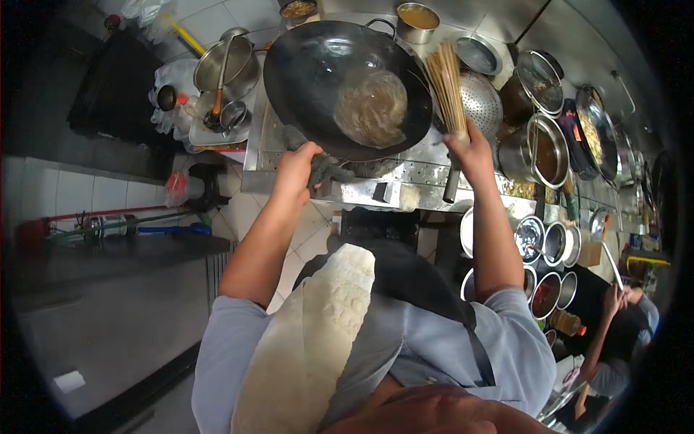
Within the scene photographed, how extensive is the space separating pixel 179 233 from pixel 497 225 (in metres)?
1.941

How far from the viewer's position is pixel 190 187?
129.2 cm

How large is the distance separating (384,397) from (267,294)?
0.869 feet

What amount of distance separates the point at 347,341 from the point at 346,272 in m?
0.077

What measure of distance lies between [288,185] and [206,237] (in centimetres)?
158.8

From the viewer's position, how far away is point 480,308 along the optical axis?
0.219 m

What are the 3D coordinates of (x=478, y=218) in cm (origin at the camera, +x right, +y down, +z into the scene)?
(25.7, 2.3, 34.7)

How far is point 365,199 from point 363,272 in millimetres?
427

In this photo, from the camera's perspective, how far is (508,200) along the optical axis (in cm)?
62.3

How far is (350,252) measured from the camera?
0.250m

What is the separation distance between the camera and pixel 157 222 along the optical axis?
4.281 feet

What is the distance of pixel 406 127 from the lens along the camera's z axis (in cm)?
54.2

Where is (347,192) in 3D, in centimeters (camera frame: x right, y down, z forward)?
(2.9, -4.1, 65.5)

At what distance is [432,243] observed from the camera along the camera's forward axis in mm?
1333

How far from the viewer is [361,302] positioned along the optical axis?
21.0 centimetres

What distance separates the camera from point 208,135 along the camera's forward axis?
0.787 metres

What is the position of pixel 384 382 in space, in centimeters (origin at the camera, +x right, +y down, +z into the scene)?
(4.1, 15.4, 14.6)

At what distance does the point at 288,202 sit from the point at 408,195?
1.425 feet
